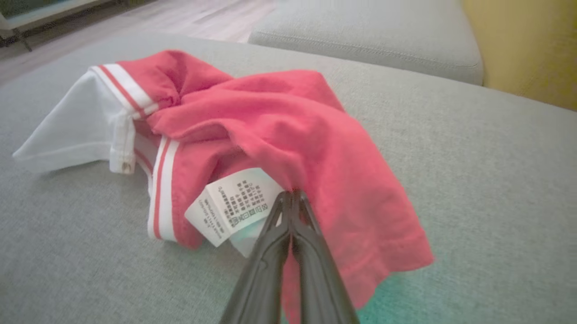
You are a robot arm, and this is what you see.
What's farther from the viewpoint: point 395,150 or point 426,294? point 395,150
What's farther from the viewpoint: point 521,249 or point 524,203? point 524,203
Compute the depth of point 412,187 in camera coordinates. Round it. about 17 centimetres
Straight-line distance, point 184,252 to point 521,249? Round it. about 23 centimetres
What's the camera's distance to point 527,231? Round it. about 15 centimetres
Guess how far point 184,252 is from the lens. Round it. about 15 centimetres
dist point 527,231 to point 524,203? Round it. about 3 centimetres
